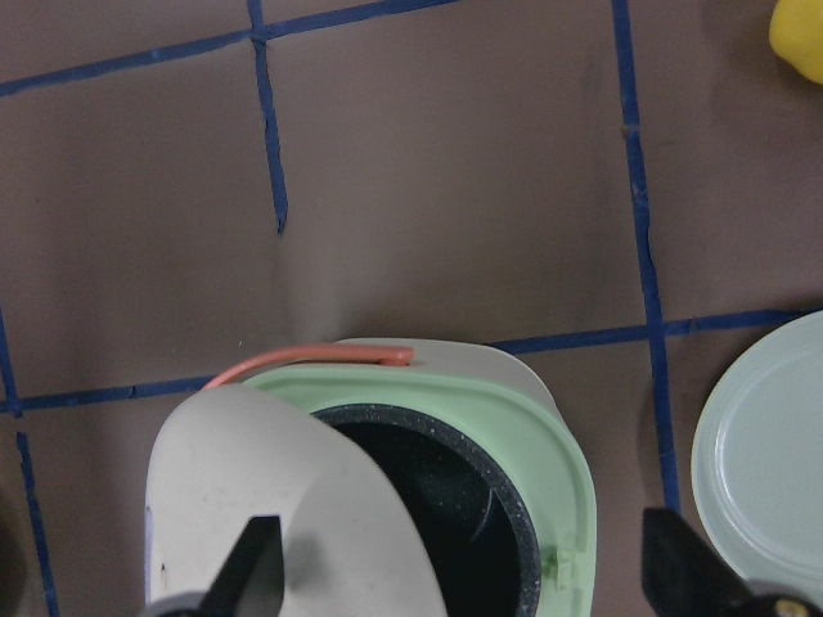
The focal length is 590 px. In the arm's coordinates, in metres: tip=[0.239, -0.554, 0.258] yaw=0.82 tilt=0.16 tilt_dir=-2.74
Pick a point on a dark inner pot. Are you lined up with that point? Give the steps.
Dark inner pot: at (425, 503)
Where the gripper would land: (474, 448)
Gap right in the image ≈ -0.039 m
Gap up in the image ≈ -0.070 m
Image right, in the arm's axes = (cos(yaw), sin(yaw)) = (cos(0.82), sin(0.82)) = (0.682, 0.731)
Image up, in the arm's axes = (-sin(yaw), cos(yaw)) = (-0.731, 0.682)
Move = gap right · image right + gap up · image up = -0.039 · (0.682, 0.731) + (-0.070) · (-0.731, 0.682) = (0.025, -0.076) m
Target = tip + move = (0.239, -0.554) + (0.025, -0.076) = (0.264, -0.630) m
Length of the move = √(0.025² + (-0.076)²) = 0.080 m
Lined up (within 0.02 m)? 0.080 ≥ 0.02, so no
